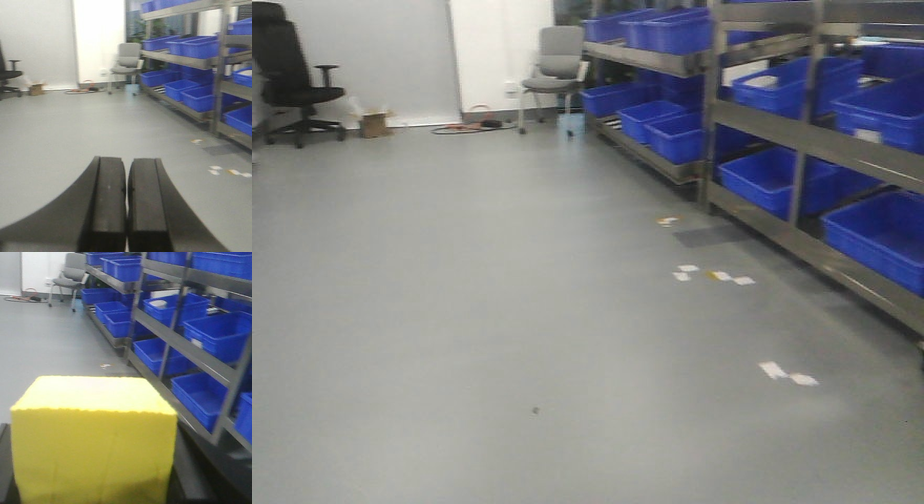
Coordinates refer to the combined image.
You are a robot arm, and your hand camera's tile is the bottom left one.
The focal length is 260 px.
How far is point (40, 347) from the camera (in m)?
2.581
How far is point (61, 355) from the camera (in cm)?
248.0
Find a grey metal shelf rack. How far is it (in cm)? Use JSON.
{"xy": [175, 320], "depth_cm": 169.8}
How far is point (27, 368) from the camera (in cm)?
217.2
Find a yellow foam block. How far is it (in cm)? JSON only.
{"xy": [95, 441], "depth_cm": 7.8}
